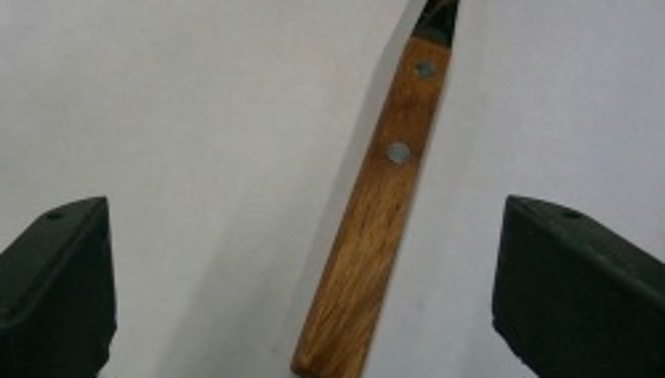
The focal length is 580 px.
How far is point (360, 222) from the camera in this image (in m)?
0.15

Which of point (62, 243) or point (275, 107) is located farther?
point (275, 107)

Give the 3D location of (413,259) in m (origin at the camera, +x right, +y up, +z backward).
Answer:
(0.021, -0.019, -0.156)

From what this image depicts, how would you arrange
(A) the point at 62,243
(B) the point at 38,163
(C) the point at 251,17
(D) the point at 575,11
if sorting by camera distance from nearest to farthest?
1. (A) the point at 62,243
2. (B) the point at 38,163
3. (C) the point at 251,17
4. (D) the point at 575,11

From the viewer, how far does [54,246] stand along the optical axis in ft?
0.25

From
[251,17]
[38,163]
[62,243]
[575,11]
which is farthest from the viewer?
[575,11]

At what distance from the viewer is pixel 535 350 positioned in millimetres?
95

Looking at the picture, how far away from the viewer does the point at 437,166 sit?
16.8 centimetres

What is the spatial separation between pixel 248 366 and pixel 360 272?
1.39 inches

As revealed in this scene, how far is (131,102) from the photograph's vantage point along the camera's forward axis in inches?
6.17

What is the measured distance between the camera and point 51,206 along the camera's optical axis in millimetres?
142

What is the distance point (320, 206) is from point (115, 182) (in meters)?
0.06

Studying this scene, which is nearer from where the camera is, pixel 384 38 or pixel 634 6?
pixel 384 38

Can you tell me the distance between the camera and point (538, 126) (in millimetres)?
179

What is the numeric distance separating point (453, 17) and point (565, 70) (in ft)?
0.13

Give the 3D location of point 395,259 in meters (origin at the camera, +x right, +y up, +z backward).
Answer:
(0.016, -0.019, -0.155)

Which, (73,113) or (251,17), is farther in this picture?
(251,17)

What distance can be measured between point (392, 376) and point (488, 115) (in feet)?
0.27

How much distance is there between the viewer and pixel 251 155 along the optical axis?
0.519ft

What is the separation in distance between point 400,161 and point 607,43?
0.09m

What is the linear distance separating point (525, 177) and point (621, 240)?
0.281 feet

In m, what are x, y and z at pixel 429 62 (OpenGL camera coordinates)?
(0.026, 0.035, -0.165)

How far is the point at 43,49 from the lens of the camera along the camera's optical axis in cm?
15.7
